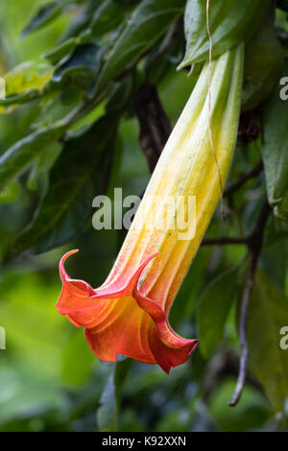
the orange flared petal width across (centimetres) ... 6.7
the yellow flower tube seen at <163, 231> length (centimetres) ... 15.5
3D distance between the orange flared petal seen at <122, 320> and the yellow flower tube seen at <163, 231> (centimetres) ... 4.4
farther one between the thin stem seen at <246, 297> and the orange flared petal ... thin stem
